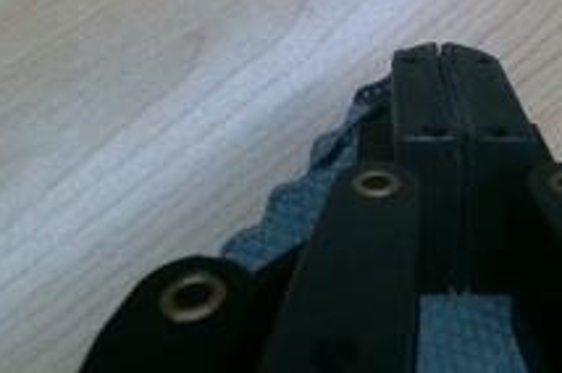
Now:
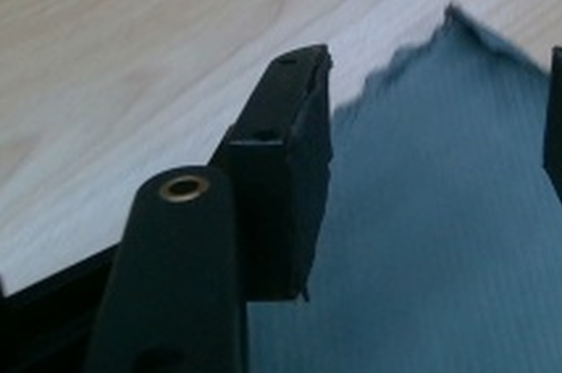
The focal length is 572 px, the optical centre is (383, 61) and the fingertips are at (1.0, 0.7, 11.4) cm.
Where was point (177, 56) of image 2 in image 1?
[57, 124]
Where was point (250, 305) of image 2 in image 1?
out of view
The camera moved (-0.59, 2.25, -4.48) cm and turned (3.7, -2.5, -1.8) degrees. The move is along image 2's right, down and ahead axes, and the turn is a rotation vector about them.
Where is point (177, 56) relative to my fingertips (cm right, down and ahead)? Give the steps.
Match in image 1: (57, 124)
Lens distortion: small
Without the rotation = (57, 124) rotated by (-3.7, 2.5, 1.8) degrees = (84, 150)
Parallax in y = 150 − 56 = 94 px
Pixels from centre = 150 − 61 = 89 px
Depth = (focal length × move down − pixels from centre × move ahead) / parallax = (572 × 2.25 − 89 × (-4.48)) / 94 = (1287 − (-398.72)) / 94 = 1685.72 / 94 = 17.9 cm
Right of the camera = (x − centre x) × depth / focal length = (177 − 383) × 17.9 / 572 = -6.4 cm
Down from the camera = (y − centre y) × depth / focal length = (56 − 61) × 17.9 / 572 = -0.2 cm
Offset = (right, down, depth) − fingertips = (-6.4, -0.2, 17.9) − (1.0, 0.7, 11.4) = (-7.4, -0.9, 6.5) cm
Would the fingertips close on that exact spot? no
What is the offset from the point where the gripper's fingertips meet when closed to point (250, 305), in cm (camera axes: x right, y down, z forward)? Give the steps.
Match in image 1: out of view, so can't triangulate
Depth by eye ≈ 14.6 cm
Right of the camera = (x − centre x) × depth / focal length = (250 − 383) × 14.6 / 572 = -3.4 cm
Down from the camera = (y − centre y) × depth / focal length = (305 − 61) × 14.6 / 572 = 6.2 cm
Offset = (right, down, depth) − fingertips = (-3.4, 6.2, 14.6) − (1.0, 0.7, 11.4) = (-4.4, 5.5, 3.2) cm
Would the fingertips close on that exact spot? no
